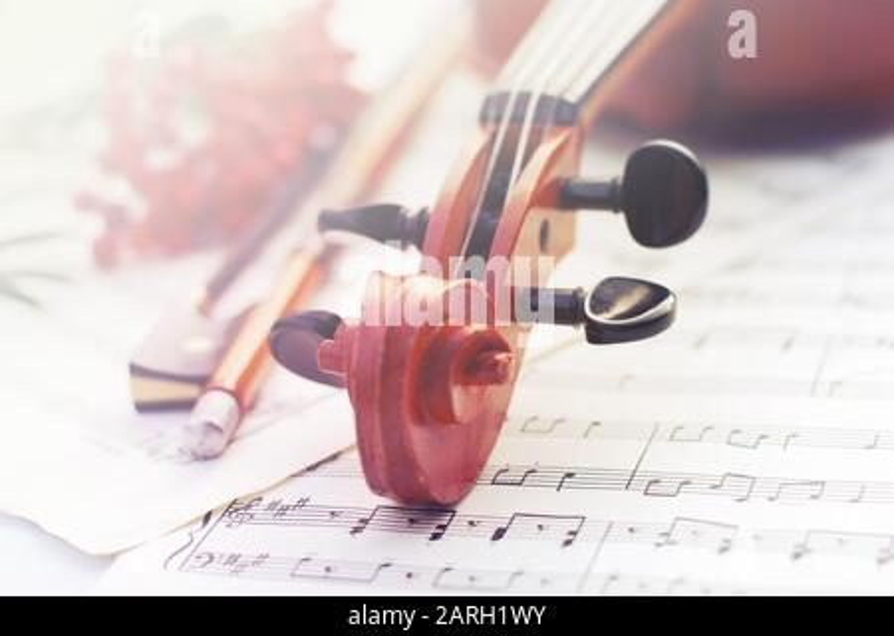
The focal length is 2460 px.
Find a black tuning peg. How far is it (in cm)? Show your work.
Location: (602, 309)
Edges: (515, 307), (674, 311)
Size in pixels = sqrt((674 - 515)**2 + (311 - 307)**2) = 159 px
Real size ~ 3.6 cm
Depth = focal length * real size / size in pixels = 2460 * 3.6 / 159 = 55.7 cm
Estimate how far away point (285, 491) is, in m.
0.597
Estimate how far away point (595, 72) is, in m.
0.654
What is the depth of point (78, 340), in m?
0.700
